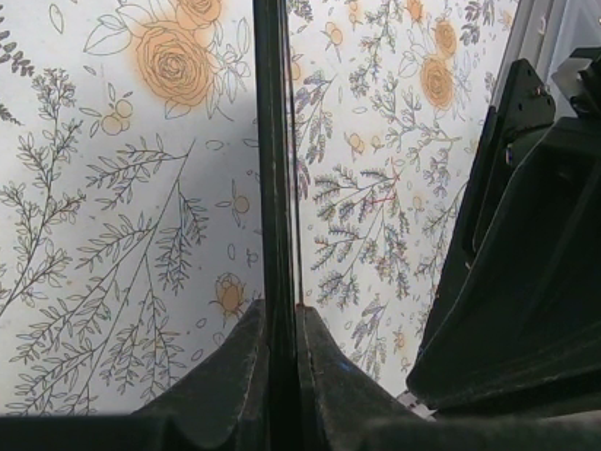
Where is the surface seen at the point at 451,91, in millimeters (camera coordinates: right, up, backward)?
(114, 101, -439)

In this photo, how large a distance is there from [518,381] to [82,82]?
211mm

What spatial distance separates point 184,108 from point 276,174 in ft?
0.616

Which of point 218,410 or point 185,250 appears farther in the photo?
point 185,250

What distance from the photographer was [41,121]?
23.6cm

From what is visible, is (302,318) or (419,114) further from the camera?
(419,114)

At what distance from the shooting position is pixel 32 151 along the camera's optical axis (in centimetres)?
23.3

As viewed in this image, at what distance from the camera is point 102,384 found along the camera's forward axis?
0.791ft

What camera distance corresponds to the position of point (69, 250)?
238mm

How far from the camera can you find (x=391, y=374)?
363 mm

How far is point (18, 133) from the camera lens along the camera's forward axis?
0.753ft

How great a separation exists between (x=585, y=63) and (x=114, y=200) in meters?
0.192

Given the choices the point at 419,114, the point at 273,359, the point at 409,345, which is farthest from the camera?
the point at 419,114

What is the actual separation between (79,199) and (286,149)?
16.2 cm

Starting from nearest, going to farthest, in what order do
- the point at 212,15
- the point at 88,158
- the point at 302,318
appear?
1. the point at 302,318
2. the point at 88,158
3. the point at 212,15

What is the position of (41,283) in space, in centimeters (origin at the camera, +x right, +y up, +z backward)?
(-10.5, -2.4, -22.9)

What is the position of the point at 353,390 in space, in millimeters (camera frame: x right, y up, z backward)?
(8, -25, -87)

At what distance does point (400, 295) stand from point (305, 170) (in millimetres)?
109

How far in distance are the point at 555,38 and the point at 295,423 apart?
0.571m

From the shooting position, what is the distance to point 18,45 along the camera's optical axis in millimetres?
233

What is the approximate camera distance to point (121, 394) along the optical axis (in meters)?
0.246

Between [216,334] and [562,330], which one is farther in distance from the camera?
[216,334]

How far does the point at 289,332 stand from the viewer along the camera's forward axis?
0.349 ft
